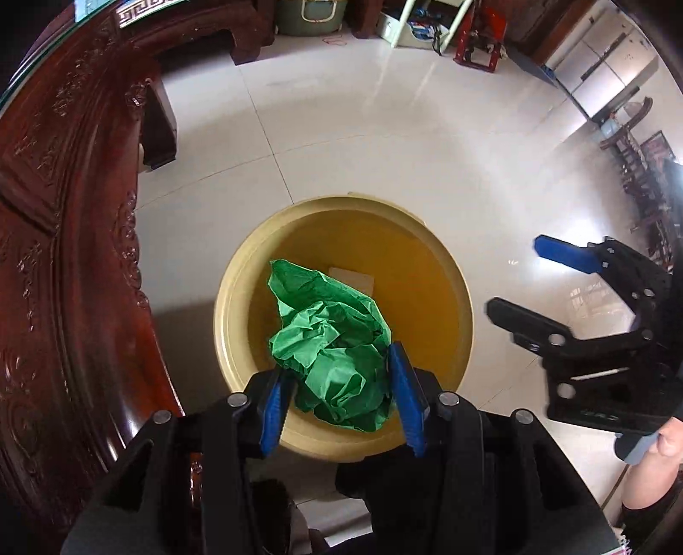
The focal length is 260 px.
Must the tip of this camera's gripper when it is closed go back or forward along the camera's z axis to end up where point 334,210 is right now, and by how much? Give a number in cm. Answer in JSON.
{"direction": "forward", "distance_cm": 15.8}

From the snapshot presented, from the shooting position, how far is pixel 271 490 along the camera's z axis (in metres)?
0.394

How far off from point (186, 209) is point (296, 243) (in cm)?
38.5

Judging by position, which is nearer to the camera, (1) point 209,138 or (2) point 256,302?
(2) point 256,302

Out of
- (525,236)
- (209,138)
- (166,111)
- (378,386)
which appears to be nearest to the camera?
(378,386)

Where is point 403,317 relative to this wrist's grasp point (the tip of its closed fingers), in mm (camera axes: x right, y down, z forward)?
(102, 21, 306)

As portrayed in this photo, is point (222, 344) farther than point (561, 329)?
Yes

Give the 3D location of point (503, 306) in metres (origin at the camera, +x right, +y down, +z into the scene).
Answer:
(0.085, 0.011, 0.120)

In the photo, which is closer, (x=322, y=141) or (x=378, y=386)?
(x=378, y=386)

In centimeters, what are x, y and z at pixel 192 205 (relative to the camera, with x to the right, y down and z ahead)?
(-35.8, -19.0, 53.0)

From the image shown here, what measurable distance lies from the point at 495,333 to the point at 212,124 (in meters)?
0.981

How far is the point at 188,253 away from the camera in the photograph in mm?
505

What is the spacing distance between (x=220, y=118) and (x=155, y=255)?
44.4 centimetres

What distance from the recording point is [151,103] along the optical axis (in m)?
0.347

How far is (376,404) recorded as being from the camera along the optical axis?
0.326ft

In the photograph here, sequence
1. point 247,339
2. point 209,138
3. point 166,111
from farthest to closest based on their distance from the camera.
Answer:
point 209,138
point 166,111
point 247,339

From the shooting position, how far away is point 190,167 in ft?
1.801

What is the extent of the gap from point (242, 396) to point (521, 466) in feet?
0.284

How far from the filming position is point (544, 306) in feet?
2.175

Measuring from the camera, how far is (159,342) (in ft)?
1.480

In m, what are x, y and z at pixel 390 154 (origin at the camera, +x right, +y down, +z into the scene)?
(0.133, -0.367, 0.666)

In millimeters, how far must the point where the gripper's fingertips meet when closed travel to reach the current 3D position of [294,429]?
162

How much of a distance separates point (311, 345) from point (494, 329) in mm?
655

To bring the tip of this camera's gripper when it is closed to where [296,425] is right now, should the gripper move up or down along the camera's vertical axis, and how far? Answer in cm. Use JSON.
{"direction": "down", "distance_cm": 11.4}

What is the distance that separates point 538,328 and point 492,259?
25.46 inches

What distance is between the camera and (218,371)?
468 millimetres

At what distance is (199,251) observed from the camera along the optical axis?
1.678ft
